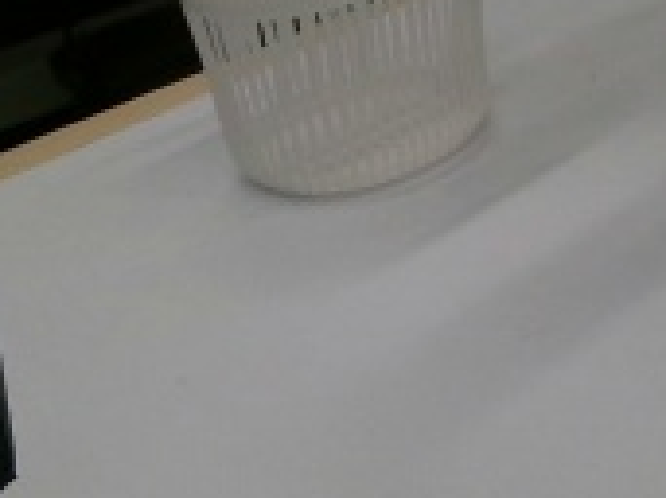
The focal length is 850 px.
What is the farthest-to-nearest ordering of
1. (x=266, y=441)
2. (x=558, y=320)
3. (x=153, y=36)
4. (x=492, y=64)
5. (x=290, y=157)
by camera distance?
(x=153, y=36), (x=492, y=64), (x=290, y=157), (x=558, y=320), (x=266, y=441)

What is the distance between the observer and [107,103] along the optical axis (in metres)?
1.220

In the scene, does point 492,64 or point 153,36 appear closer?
point 492,64

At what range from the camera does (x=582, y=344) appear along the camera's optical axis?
10.27 inches

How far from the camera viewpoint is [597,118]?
398mm

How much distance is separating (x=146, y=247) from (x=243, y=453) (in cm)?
14.3

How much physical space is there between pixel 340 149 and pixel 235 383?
0.123 meters

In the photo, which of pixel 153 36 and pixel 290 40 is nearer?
pixel 290 40

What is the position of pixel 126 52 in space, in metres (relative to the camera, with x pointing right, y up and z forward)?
(-0.326, 0.309, 1.375)

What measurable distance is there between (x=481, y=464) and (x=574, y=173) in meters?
0.170

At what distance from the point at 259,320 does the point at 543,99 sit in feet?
0.679

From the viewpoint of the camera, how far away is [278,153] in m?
0.365

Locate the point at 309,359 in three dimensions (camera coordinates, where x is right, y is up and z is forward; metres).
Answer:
(-0.008, -0.037, 0.278)

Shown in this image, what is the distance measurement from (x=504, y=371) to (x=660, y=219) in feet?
0.337

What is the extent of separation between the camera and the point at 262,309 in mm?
308

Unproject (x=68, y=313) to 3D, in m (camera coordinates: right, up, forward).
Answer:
(-0.102, -0.025, 0.330)

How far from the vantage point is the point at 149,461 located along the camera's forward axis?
0.250 meters

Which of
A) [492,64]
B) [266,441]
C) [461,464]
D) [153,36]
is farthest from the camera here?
[153,36]

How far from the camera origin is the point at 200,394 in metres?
0.272

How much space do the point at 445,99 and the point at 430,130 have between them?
1.5 centimetres

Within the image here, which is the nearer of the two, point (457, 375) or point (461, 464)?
point (461, 464)

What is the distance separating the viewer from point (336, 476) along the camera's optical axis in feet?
0.759

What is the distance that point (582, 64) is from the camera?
1.502 ft
